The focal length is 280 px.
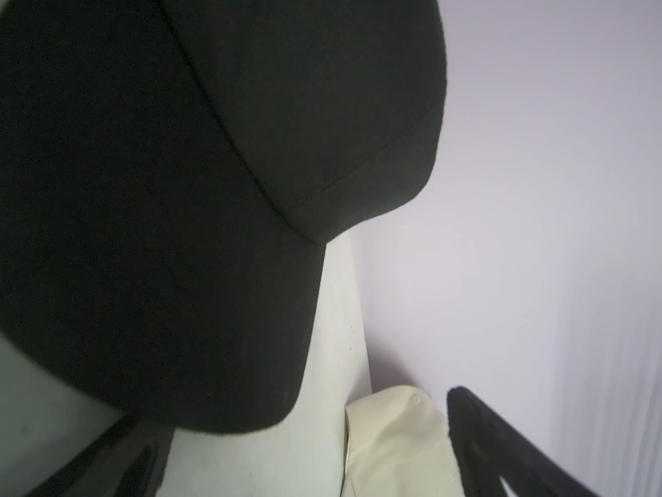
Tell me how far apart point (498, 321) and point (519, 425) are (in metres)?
0.129

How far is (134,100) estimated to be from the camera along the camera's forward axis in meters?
0.074

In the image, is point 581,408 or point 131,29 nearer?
point 131,29

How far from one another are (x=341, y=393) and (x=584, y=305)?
239 millimetres

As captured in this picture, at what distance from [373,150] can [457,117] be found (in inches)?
7.33

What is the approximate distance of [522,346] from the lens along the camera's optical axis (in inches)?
12.01

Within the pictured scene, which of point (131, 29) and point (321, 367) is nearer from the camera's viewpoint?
point (131, 29)

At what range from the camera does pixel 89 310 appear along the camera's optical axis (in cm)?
6.1

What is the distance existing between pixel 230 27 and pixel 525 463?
136 mm

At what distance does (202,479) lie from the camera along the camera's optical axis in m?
0.109

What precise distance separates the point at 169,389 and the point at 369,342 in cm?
30.9

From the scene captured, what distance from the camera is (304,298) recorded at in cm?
15.1

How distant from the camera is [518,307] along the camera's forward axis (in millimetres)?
294

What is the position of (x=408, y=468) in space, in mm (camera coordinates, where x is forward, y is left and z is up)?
(266, -71, -192)

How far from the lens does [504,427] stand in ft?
0.262

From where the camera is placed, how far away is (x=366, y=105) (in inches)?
4.14

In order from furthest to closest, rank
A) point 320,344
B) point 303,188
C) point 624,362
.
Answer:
1. point 624,362
2. point 320,344
3. point 303,188

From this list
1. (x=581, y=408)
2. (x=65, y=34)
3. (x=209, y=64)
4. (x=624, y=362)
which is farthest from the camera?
(x=581, y=408)

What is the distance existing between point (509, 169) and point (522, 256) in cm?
7.9

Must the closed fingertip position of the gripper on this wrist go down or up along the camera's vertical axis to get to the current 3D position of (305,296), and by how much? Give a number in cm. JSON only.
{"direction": "up", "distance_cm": 2.5}

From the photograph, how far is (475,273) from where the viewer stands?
297 millimetres

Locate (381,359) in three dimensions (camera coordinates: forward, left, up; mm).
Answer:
(364, -64, -133)

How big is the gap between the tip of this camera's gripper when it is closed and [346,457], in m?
0.202

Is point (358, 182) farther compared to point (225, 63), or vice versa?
point (358, 182)

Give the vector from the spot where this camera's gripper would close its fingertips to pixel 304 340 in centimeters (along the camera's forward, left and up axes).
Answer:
(5.5, 0.9, 0.3)

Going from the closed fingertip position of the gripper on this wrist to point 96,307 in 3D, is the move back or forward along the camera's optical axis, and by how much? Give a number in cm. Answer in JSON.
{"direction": "back", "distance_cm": 3.3}

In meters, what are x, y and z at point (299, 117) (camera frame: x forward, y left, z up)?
(0.101, 0.012, 0.045)
